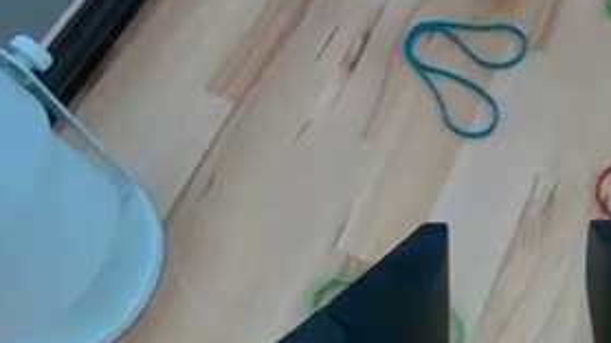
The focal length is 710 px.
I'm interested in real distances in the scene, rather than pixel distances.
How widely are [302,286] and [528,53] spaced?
0.179 m

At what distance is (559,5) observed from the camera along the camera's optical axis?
1.308ft

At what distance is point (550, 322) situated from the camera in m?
0.327

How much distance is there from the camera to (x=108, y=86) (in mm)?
455

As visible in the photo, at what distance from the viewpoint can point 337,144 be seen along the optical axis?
398mm

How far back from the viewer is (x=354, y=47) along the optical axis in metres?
0.422

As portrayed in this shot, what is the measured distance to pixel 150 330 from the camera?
0.381m

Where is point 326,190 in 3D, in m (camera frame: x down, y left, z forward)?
(0.010, -0.013, 0.388)

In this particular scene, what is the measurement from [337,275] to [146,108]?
158 millimetres

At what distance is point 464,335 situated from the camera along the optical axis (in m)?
0.336

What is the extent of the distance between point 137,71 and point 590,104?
0.268 metres

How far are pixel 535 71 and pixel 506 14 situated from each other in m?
0.044

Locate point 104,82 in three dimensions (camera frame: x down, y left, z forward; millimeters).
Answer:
(-54, 116, 457)

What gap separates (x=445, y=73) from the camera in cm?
39.8

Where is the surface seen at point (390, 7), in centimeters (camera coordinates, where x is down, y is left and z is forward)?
(-10.0, -5.2, 42.9)

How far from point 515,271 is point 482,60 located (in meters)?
0.126

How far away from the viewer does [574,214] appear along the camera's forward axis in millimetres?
345

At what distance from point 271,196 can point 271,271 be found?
41 mm
